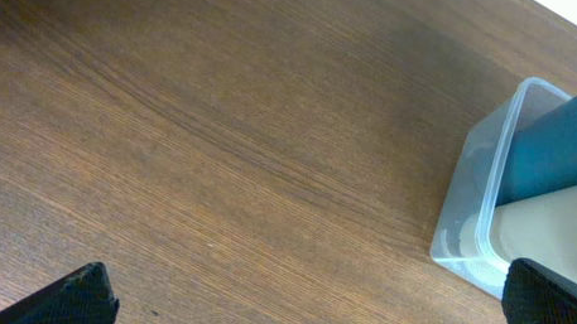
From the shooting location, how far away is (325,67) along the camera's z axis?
433mm

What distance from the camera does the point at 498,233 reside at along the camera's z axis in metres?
0.340

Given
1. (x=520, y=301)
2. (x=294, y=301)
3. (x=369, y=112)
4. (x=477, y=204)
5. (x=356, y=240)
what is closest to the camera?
(x=520, y=301)

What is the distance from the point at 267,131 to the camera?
39.6 cm

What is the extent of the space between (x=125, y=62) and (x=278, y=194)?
0.189 metres

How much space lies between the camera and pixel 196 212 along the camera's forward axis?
1.175 feet

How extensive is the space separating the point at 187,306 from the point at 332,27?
0.319m

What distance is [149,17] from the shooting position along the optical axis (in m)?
0.408

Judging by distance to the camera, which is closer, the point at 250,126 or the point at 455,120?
the point at 250,126

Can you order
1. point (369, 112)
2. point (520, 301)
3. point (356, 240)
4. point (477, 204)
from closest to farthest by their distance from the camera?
1. point (520, 301)
2. point (477, 204)
3. point (356, 240)
4. point (369, 112)

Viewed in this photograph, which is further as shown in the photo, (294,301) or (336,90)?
(336,90)

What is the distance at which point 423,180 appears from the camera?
41.5 centimetres

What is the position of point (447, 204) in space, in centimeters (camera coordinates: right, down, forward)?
(15.6, 4.2, 39.7)

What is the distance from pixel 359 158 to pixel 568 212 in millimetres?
186

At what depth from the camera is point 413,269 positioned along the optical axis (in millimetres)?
383

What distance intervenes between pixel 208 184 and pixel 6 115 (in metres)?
0.176

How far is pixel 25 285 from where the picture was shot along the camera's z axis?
0.316 meters

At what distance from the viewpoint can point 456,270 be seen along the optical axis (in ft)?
1.257

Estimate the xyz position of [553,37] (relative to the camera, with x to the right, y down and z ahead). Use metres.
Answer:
(0.365, -0.171, 0.531)

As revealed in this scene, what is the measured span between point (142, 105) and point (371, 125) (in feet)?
0.738

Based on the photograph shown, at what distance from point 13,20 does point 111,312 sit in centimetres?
38.4

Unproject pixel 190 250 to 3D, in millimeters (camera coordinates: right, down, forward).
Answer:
(-81, 72, 348)

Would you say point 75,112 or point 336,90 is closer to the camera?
point 75,112
